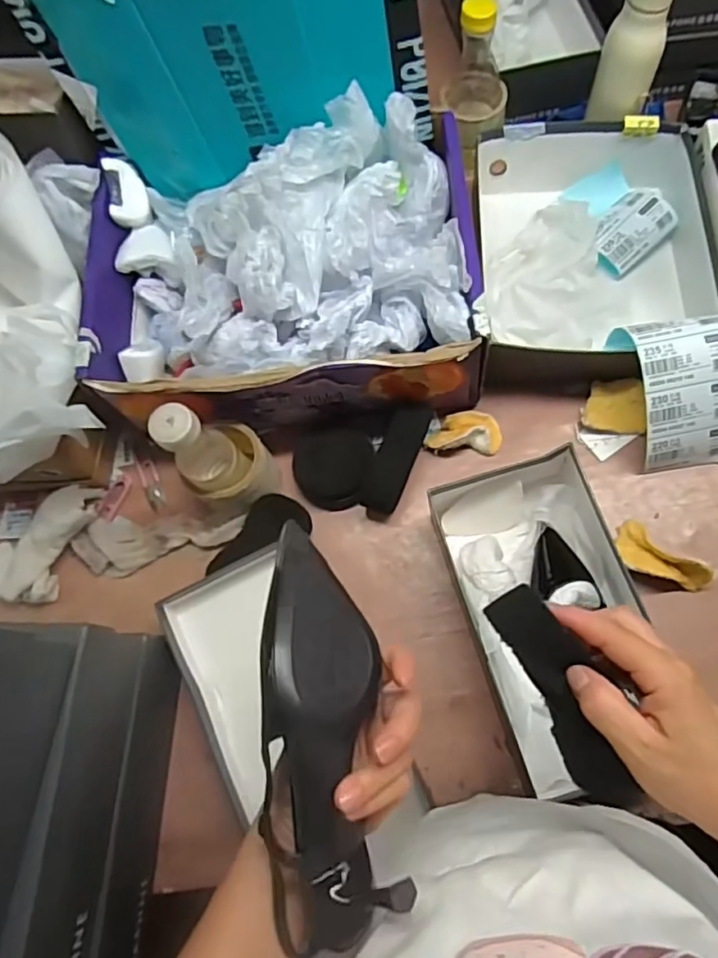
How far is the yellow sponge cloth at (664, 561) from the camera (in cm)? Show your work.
Opposite edges: (617, 529), (707, 585)
True span: about 11.1 cm
Span in the image = sqrt((707 - 617)^2 + (585 - 529)^2) = 106 px
Focal length: about 600 px
Distance = focal length * true span / span in the image = 600 * 11.1 / 106 = 62.8 cm
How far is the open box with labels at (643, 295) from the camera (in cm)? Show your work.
Opposite edges: (585, 123), (585, 386)
True span: about 32.4 cm
Span in the image = 386 - 123 = 263 px
Distance = focal length * true span / span in the image = 600 * 32.4 / 263 = 73.9 cm
